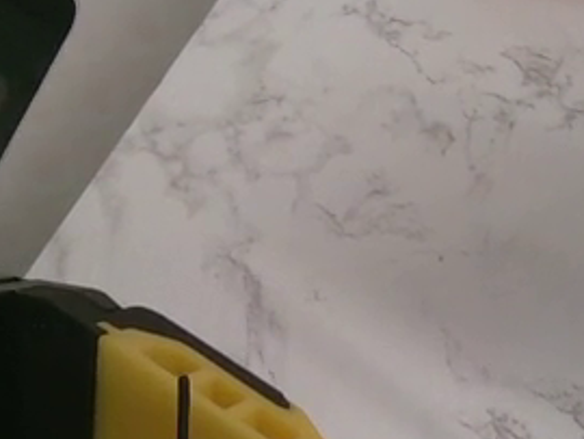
The distance from the camera to the spot at pixel x=228, y=262 is 492 mm.
The distance from the camera to the spot at pixel x=386, y=405 is 370 mm.
The distance from the camera to the spot at pixel x=446, y=145 is 429 mm.
The distance from the camera to the spot at pixel x=552, y=76 is 408 mm.
The distance from the camera to the spot at pixel x=202, y=347 is 173 mm.
